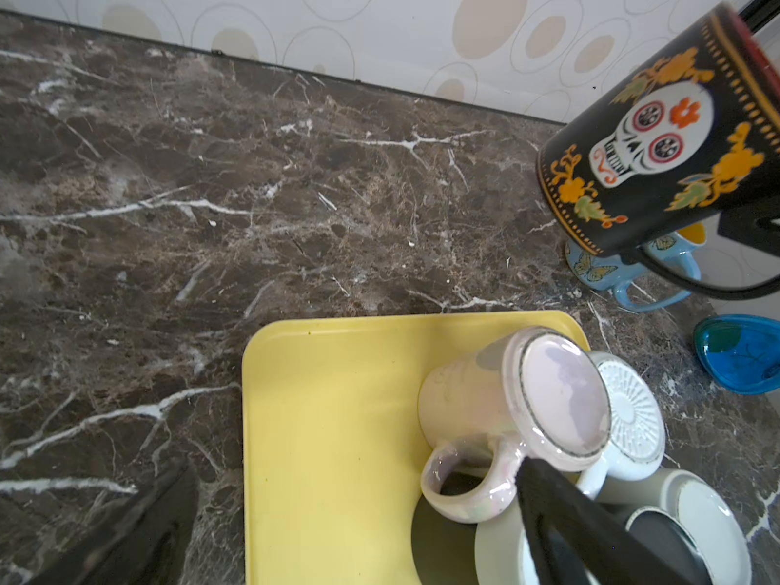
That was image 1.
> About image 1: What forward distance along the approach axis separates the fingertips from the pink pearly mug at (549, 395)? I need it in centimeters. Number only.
9
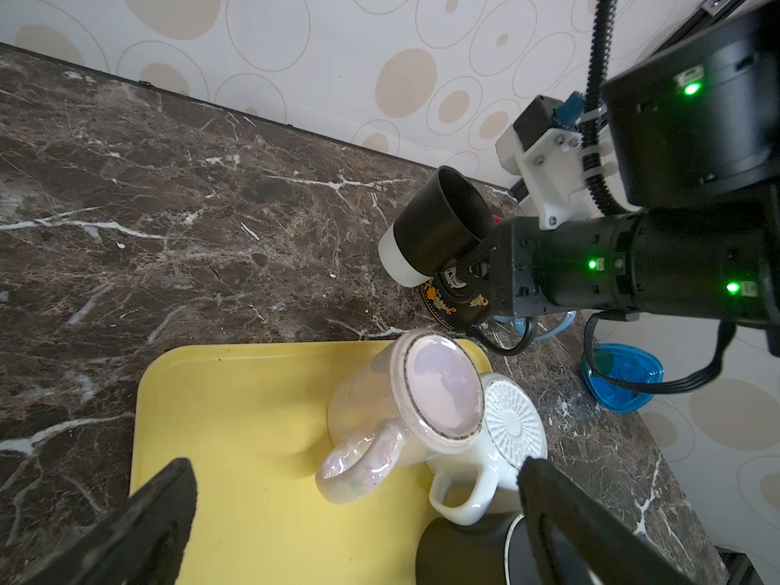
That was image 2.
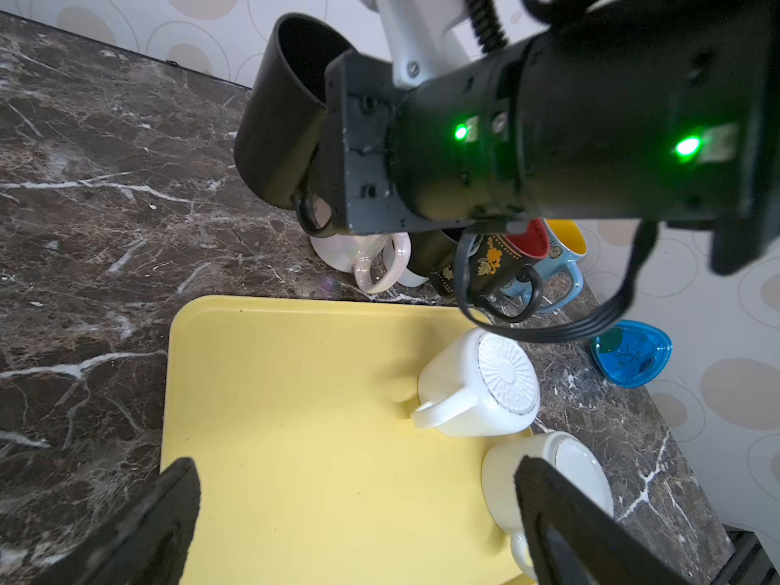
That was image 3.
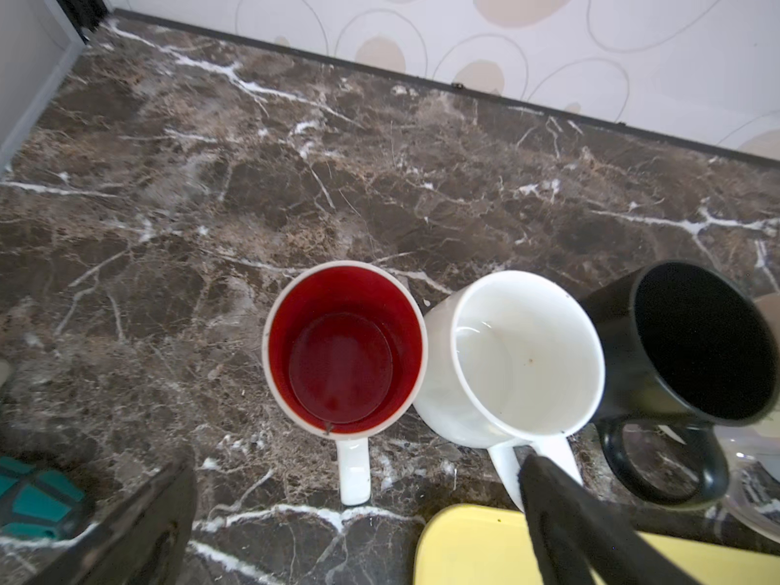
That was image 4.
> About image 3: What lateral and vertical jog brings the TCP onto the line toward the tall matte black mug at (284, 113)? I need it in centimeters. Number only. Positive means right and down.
[-4, -9]
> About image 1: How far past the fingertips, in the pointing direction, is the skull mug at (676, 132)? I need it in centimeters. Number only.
9
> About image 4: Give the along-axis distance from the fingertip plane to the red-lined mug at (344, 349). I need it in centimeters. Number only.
13
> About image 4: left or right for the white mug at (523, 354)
right
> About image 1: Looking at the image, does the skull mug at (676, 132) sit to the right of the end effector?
Yep.
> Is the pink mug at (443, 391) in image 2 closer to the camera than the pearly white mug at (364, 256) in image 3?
Yep.
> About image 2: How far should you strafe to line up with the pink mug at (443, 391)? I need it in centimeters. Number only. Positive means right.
6
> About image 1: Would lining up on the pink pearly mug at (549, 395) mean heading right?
Yep.
